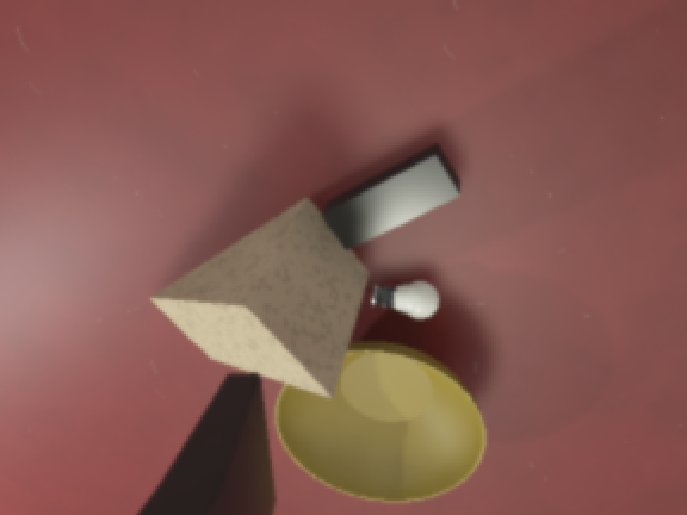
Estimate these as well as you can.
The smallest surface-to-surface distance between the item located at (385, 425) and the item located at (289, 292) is 1.3 cm.
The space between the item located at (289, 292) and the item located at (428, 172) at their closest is 0.6 cm.
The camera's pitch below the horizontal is 56 degrees.
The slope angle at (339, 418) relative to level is 36 degrees.
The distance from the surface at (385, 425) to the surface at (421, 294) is 11.3 cm.
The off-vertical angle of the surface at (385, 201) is 89 degrees.
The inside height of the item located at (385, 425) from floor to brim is 3.4 cm.
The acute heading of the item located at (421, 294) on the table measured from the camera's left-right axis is 0 degrees.
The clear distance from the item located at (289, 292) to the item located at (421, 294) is 0.5 cm.
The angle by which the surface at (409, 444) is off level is 39 degrees.
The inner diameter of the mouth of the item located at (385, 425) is 11.5 cm.
